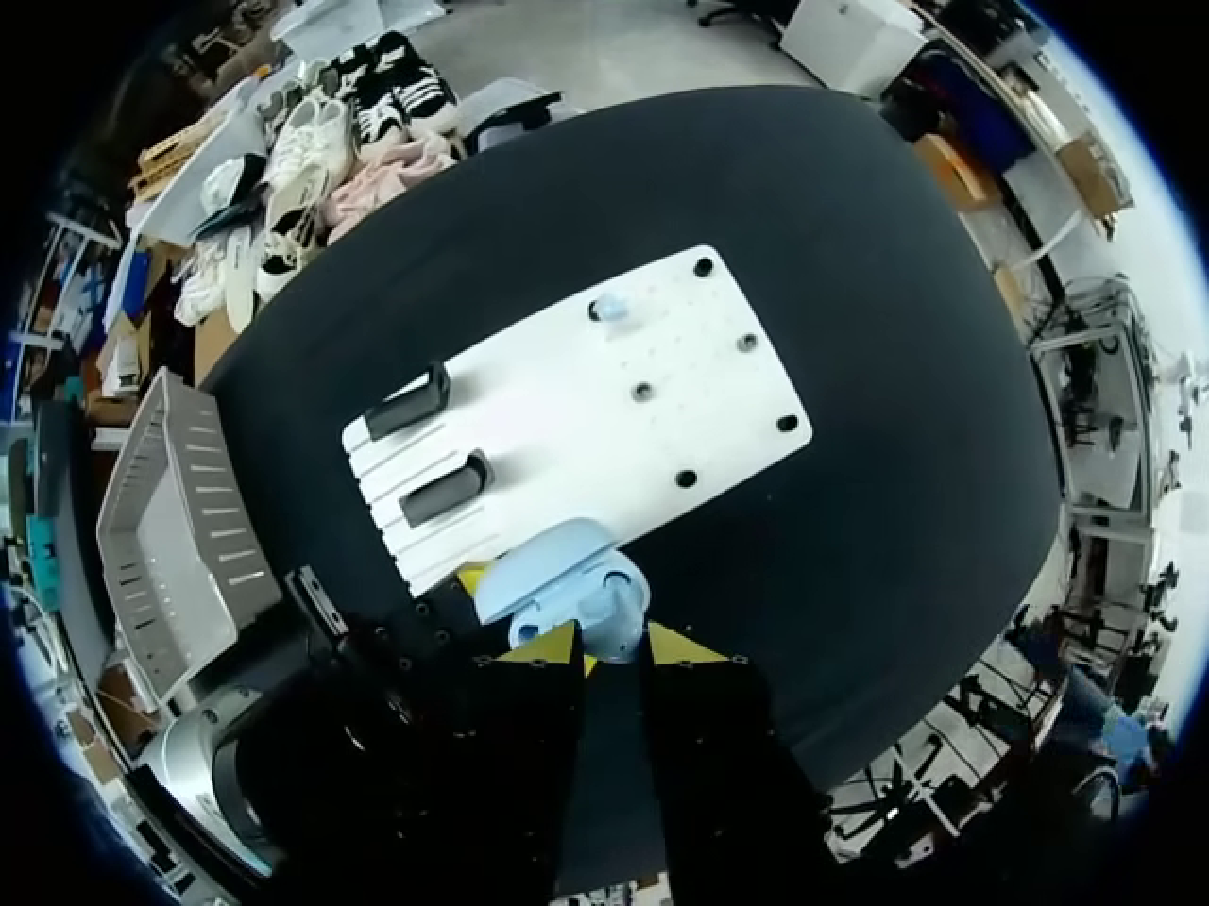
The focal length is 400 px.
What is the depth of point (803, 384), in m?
0.258
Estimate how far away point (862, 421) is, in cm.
26.2
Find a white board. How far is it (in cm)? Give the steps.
Position in the image: (543, 395)
Opposite edges: (519, 323), (627, 541)
Apparent size = √((627 - 519)² + (541 - 323)²) = 243 px
True size ≈ 15.8 cm
Distance = focal length · true size / apparent size = 400 · 15.8 / 243 = 26.0 cm
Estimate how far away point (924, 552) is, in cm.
27.0
